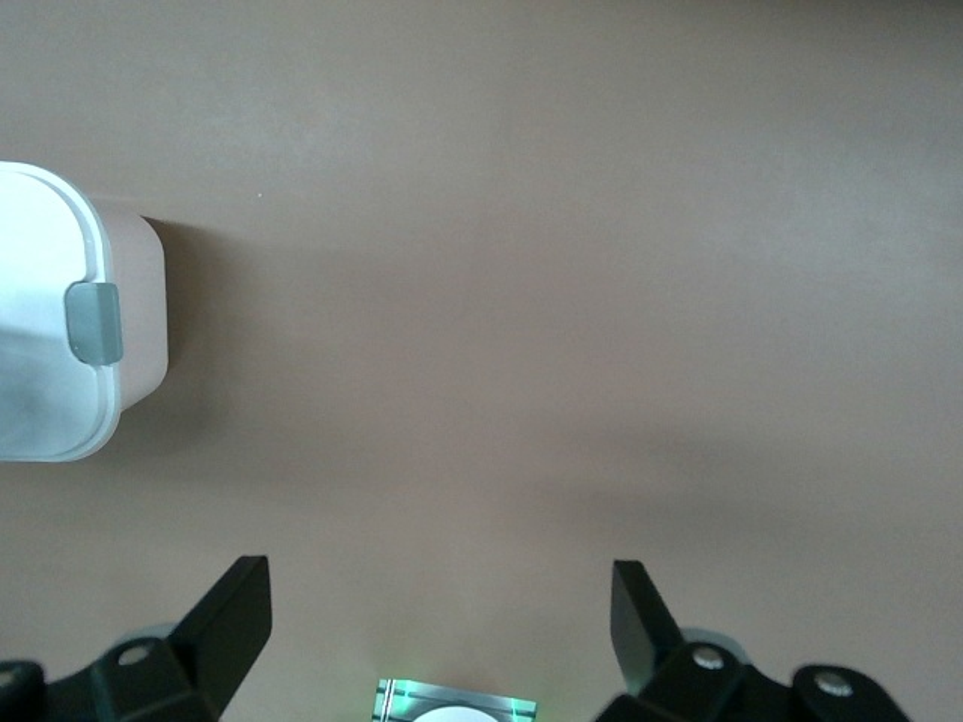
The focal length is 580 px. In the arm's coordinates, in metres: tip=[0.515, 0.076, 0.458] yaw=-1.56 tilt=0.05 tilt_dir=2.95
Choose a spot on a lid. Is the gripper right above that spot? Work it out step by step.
Lid: pixel (62, 352)
Going straight down, the gripper lands at: (474, 347)
Offset right in the picture ≈ -0.322 m
Offset up in the picture ≈ 0.023 m
Picture right, in the arm's axes = (cos(yaw), sin(yaw)) = (cos(-1.56), sin(-1.56)) = (0.011, -1.000)
Picture up, in the arm's axes = (-sin(yaw), cos(yaw)) = (1.000, 0.011)
Move = offset right × picture right + offset up × picture up = -0.322 × (0.011, -1.000) + 0.023 × (1.000, 0.011) = (0.019, 0.322) m
Goal = tip + move = (0.515, 0.076) + (0.019, 0.322) = (0.534, 0.398) m
Length of the move = √(0.019² + 0.322²) = 0.323 m
Lined up (within 0.02 m)? 0.323 ≥ 0.02, so no
